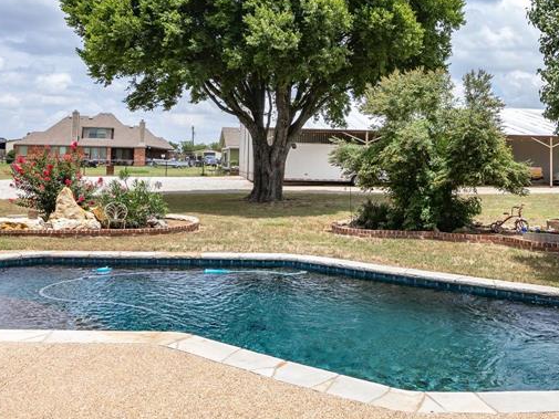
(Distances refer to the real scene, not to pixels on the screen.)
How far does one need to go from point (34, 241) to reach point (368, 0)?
39.6 ft

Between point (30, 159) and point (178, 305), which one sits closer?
point (178, 305)

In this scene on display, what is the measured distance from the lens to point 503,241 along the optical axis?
11.5 metres

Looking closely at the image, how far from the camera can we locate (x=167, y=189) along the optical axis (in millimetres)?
27630

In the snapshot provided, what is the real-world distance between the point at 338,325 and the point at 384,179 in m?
6.54

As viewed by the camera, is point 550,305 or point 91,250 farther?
point 91,250

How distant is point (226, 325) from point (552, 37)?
23.8ft

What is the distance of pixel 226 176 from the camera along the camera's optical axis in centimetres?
4347

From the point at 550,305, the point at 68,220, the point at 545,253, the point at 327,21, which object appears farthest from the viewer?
the point at 327,21

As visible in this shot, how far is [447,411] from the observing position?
159 inches

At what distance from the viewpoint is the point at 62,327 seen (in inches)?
285

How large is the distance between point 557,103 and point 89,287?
827 cm

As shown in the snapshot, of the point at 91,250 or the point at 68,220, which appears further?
the point at 68,220

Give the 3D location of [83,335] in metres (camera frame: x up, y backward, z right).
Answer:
(-1.21, -6.06, -1.92)

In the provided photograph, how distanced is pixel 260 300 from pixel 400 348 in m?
2.73

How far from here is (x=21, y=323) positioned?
7399 mm

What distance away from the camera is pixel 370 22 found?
1663 centimetres

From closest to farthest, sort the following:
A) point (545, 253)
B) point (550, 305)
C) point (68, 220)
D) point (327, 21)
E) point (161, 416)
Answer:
point (161, 416)
point (550, 305)
point (545, 253)
point (68, 220)
point (327, 21)

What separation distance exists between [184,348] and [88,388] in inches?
42.0

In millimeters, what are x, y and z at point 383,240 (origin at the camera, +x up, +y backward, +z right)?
(-645, -12210, 2328)

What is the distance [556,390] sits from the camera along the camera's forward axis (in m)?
4.77

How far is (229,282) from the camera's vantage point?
9572 mm

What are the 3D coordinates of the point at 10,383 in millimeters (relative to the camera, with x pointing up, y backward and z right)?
(-1294, -4810, -2041)
